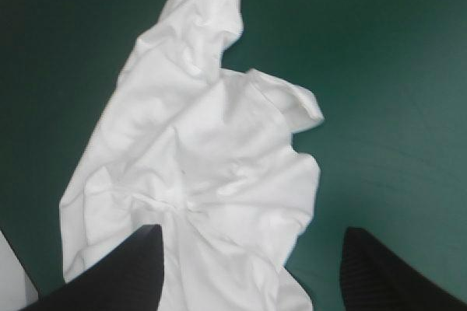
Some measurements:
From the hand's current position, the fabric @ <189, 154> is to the left.
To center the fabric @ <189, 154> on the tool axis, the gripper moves 5.1 centimeters left and 4.2 centimeters down.
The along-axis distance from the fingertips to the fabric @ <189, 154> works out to 19.8 centimeters.
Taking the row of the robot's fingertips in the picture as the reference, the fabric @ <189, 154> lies above it.
